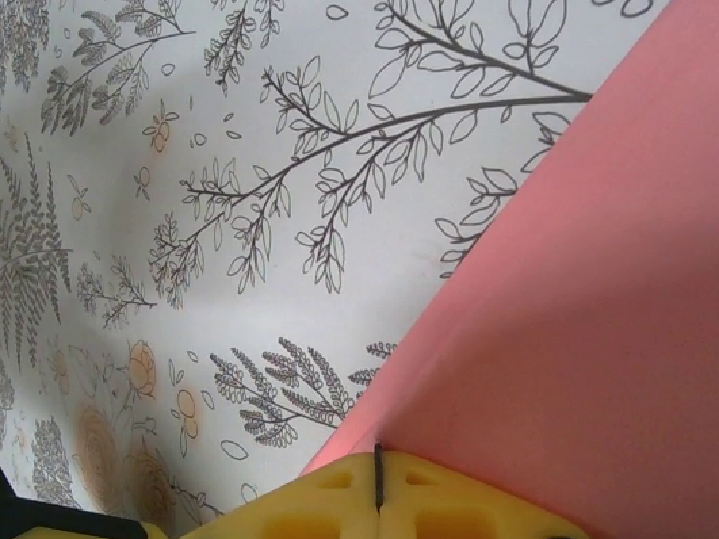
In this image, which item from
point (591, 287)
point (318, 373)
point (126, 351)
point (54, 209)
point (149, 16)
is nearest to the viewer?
point (591, 287)

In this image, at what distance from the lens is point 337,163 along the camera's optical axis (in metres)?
0.098

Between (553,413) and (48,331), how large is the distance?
8.44 inches

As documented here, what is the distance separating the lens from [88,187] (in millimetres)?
177

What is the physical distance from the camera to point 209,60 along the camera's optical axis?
124 mm

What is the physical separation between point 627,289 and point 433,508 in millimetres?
38

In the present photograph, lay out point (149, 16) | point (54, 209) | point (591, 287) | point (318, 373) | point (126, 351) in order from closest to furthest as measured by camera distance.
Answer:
point (591, 287)
point (318, 373)
point (149, 16)
point (126, 351)
point (54, 209)

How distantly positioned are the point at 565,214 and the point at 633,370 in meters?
0.021

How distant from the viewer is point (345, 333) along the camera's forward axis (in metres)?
0.100

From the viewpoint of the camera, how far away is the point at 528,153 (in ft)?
0.239

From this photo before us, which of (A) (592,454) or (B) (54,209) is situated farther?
(B) (54,209)

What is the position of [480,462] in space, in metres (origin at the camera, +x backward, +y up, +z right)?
(-0.079, -0.029, 0.018)

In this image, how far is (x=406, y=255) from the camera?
89mm

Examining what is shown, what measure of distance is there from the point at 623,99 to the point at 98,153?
15.8 cm

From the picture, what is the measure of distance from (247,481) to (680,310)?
0.104m

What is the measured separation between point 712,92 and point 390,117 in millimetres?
47

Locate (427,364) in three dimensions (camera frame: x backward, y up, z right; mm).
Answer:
(-86, -15, 11)

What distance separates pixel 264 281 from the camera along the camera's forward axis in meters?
0.116

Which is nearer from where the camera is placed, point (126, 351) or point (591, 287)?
point (591, 287)

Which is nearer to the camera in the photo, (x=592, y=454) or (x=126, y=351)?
(x=592, y=454)

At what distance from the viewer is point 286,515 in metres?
0.069

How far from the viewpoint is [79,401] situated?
0.201 m

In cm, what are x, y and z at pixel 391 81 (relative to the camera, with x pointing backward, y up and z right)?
(-8.8, 3.1, 0.5)
